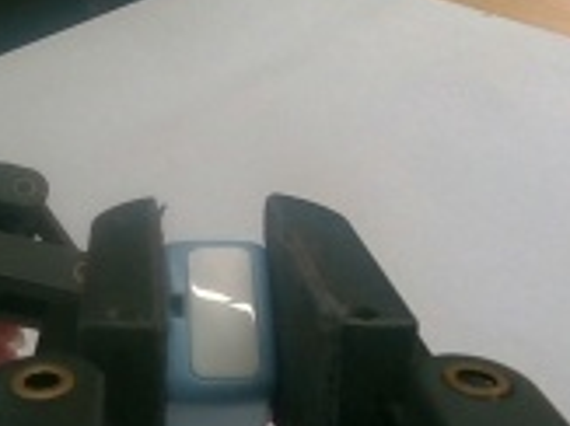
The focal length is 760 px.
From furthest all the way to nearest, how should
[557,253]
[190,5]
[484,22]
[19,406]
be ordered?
[190,5] → [484,22] → [557,253] → [19,406]

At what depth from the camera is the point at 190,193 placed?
0.350 meters

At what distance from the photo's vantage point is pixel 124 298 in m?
0.078

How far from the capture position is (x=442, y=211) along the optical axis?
33.2 cm

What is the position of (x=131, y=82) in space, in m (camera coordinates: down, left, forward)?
(-0.077, 0.090, 0.438)

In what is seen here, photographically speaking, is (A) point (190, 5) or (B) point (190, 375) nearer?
(B) point (190, 375)

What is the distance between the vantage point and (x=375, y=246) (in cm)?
31.6

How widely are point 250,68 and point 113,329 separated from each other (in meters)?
0.381

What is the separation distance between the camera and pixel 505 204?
13.16 inches

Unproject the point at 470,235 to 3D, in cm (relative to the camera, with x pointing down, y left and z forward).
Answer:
(0.9, -7.1, 31.9)

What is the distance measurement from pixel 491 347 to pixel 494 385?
20.6 centimetres

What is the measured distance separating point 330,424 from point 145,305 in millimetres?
22

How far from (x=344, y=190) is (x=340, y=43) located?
0.476 feet

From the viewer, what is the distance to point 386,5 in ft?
1.629

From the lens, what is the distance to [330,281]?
80 millimetres

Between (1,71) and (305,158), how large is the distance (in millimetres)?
218

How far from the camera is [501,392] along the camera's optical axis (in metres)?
0.073

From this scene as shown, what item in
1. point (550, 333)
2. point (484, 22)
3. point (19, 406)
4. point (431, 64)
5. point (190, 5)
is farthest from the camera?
point (190, 5)

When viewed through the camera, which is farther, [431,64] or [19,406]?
[431,64]

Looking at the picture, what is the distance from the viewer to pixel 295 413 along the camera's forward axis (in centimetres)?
8.3

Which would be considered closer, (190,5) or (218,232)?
(218,232)

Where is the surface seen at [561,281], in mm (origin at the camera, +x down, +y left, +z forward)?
(25, -98, 297)

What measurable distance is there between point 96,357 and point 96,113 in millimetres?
356
